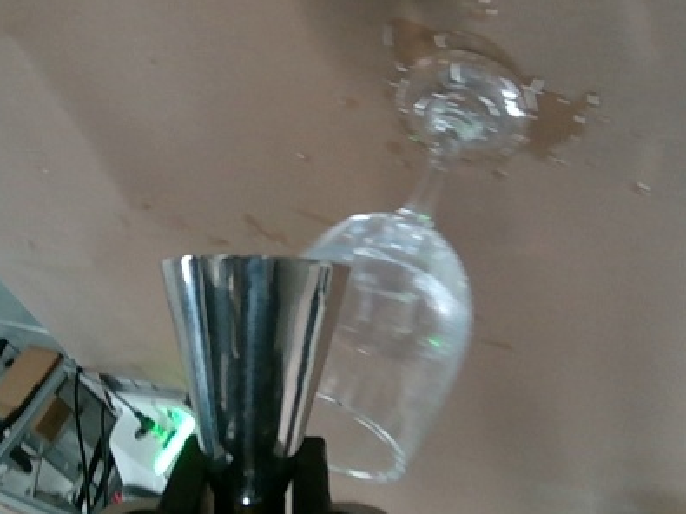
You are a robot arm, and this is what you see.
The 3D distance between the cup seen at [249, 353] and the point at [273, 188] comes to 34.0 centimeters.
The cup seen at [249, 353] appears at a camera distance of 12.6 centimeters.
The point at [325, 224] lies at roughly 47.1 centimeters from the camera.
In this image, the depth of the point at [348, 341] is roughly 28.7 centimeters.
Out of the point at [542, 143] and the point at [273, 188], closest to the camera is the point at [542, 143].
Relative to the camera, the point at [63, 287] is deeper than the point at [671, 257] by 34.3 centimeters.
